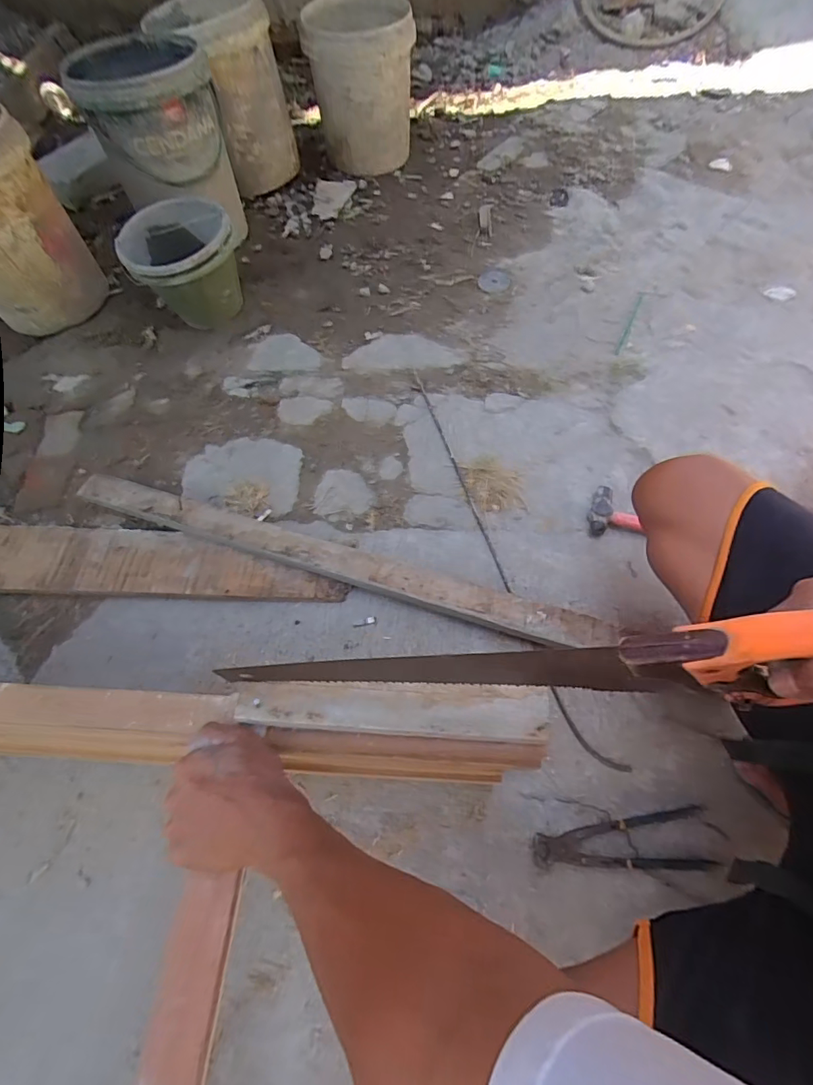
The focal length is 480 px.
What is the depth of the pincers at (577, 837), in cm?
60.0
